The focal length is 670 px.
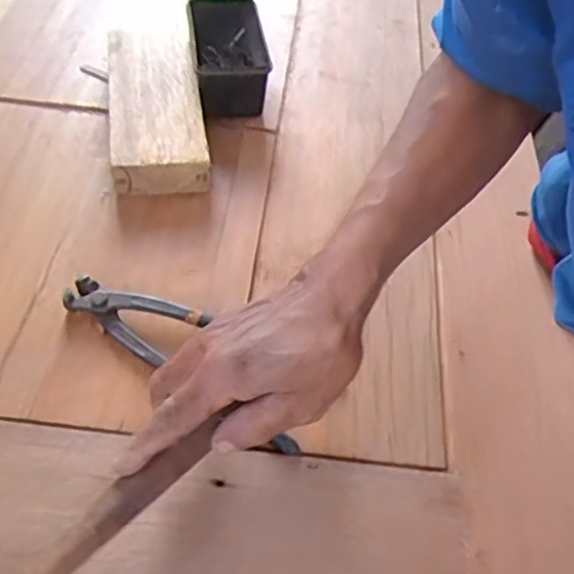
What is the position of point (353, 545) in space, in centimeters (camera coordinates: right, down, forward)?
(4.2, 16.4, 42.2)

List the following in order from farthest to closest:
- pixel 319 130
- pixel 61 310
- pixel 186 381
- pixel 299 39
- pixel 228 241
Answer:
pixel 299 39
pixel 319 130
pixel 228 241
pixel 61 310
pixel 186 381

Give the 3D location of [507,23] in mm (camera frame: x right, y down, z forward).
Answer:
(111, -132, 335)

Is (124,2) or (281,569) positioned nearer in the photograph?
(281,569)

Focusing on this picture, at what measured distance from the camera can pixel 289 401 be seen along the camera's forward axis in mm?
380

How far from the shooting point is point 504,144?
0.46 m

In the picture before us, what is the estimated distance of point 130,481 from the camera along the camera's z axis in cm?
38.8

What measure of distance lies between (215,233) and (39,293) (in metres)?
0.16

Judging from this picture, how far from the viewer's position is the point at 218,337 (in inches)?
15.53

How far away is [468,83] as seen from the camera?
424 mm

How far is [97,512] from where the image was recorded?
1.241 ft

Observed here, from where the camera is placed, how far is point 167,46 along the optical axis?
0.77 metres

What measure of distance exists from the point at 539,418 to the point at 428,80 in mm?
260

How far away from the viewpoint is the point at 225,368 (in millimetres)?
373

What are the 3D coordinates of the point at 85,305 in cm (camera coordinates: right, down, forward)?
(-15.5, 1.5, 51.5)

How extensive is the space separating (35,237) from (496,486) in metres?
0.42

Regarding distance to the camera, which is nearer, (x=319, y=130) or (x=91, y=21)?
(x=319, y=130)

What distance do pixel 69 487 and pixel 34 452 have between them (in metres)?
0.04

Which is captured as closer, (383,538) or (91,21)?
(383,538)

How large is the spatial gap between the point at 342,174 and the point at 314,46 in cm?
24.4

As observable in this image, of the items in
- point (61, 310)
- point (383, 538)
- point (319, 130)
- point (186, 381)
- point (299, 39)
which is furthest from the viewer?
point (299, 39)

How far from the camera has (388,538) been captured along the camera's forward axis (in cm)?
42.6

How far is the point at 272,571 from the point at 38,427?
0.610 feet
